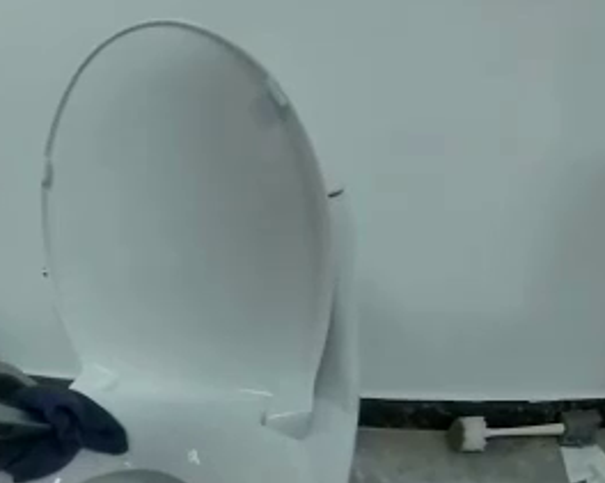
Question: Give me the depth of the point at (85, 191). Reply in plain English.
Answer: I'd estimate 14.1 inches.

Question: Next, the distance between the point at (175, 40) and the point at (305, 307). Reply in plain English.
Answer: Estimated: 11.7 inches.

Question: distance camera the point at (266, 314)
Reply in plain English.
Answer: Maybe 13.8 inches.

